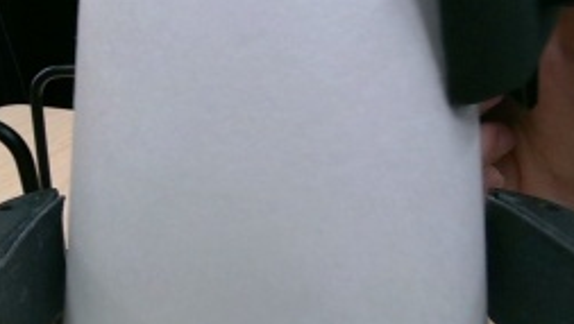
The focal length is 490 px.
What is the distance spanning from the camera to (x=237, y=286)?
0.208 feet

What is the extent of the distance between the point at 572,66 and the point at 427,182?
113mm

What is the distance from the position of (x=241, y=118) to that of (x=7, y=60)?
1764mm

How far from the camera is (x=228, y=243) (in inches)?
2.49

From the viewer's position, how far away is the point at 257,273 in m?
0.063

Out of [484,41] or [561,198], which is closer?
[484,41]

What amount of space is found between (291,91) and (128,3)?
0.030 meters

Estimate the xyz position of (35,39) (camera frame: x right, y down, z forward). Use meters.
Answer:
(-0.809, -0.396, 1.504)

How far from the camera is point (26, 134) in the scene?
0.505 meters

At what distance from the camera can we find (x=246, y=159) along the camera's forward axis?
0.062m

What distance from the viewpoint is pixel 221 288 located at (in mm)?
64

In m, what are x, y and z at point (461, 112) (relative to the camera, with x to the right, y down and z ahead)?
(0.027, -0.008, 0.081)

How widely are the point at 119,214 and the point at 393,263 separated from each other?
0.038m

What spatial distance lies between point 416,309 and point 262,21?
44mm

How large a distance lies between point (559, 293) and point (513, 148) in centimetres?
12.3

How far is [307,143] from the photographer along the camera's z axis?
0.203 ft

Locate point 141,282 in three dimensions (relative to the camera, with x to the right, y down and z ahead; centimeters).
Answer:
(-2.0, 1.7, 6.6)

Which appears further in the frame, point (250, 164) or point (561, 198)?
point (561, 198)

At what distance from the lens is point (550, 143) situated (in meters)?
0.180

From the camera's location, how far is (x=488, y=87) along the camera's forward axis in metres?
0.071

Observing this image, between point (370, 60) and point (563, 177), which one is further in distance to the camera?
point (563, 177)
